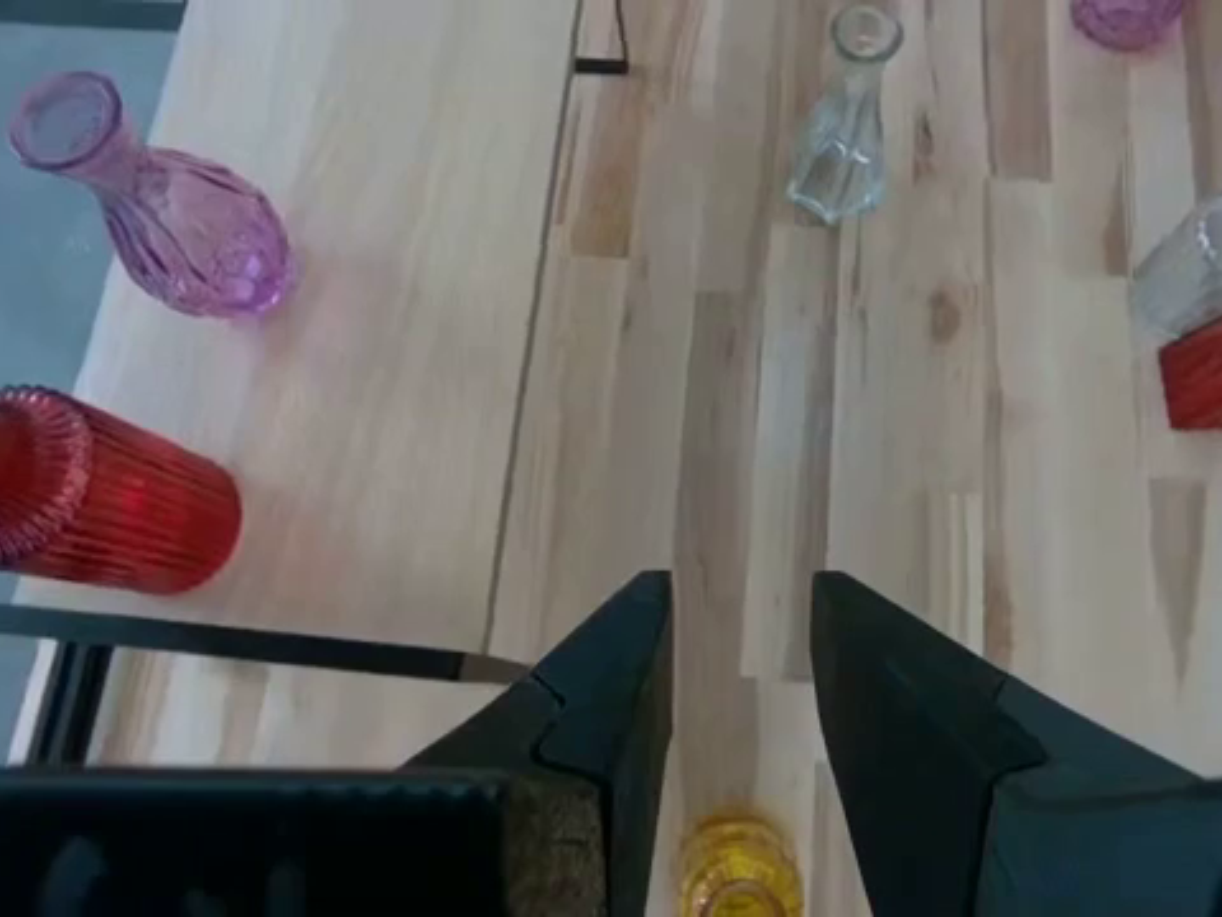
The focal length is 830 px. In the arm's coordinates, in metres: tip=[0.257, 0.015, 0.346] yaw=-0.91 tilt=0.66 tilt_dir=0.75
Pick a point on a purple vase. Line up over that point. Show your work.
Purple vase: pixel (194, 225)
Spot straight below the gripper: (745, 696)
Gap right in the image ≈ -0.202 m
Gap up in the image ≈ 0.162 m
Image right, in the arm's axes = (cos(yaw), sin(yaw)) = (cos(-0.91), sin(-0.91)) = (0.614, -0.790)
Image up, in the arm's axes = (-sin(yaw), cos(yaw)) = (0.790, 0.614)
Move = gap right × image right + gap up × image up = -0.202 × (0.614, -0.790) + 0.162 × (0.790, 0.614) = (0.004, 0.259) m
Target = tip + move = (0.257, 0.015) + (0.004, 0.259) = (0.261, 0.274) m
Length of the move = √(0.004² + 0.259²) = 0.259 m
Lined up already (within 0.02 m)? 0.259 ≥ 0.02, so no
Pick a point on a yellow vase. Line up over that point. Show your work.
Yellow vase: pixel (742, 880)
Spot straight below the gripper: (745, 696)
Gap right in the image ≈ -0.003 m
Gap up in the image ≈ -0.076 m
Image right, in the arm's axes = (cos(yaw), sin(yaw)) = (cos(-0.91), sin(-0.91)) = (0.614, -0.790)
Image up, in the arm's axes = (-sin(yaw), cos(yaw)) = (0.790, 0.614)
Move = gap right × image right + gap up × image up = -0.003 × (0.614, -0.790) + (-0.076) × (0.790, 0.614) = (-0.062, -0.044) m
Target = tip + move = (0.257, 0.015) + (-0.062, -0.044) = (0.195, -0.029) m
Length of the move = √((-0.062)² + (-0.044)²) = 0.076 m
Lined up already (within 0.02 m)? 0.076 ≥ 0.02, so no
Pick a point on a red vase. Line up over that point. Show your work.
Red vase: pixel (57, 495)
Spot straight below the gripper: (745, 696)
Gap right in the image ≈ -0.212 m
Gap up in the image ≈ 0.052 m
Image right, in the arm's axes = (cos(yaw), sin(yaw)) = (cos(-0.91), sin(-0.91)) = (0.614, -0.790)
Image up, in the arm's axes = (-sin(yaw), cos(yaw)) = (0.790, 0.614)
Move = gap right × image right + gap up × image up = -0.212 × (0.614, -0.790) + 0.052 × (0.790, 0.614) = (-0.089, 0.199) m
Target = tip + move = (0.257, 0.015) + (-0.089, 0.199) = (0.168, 0.214) m
Length of the move = √((-0.089)² + 0.199²) = 0.218 m
Lined up already (within 0.02 m)? 0.218 ≥ 0.02, so no
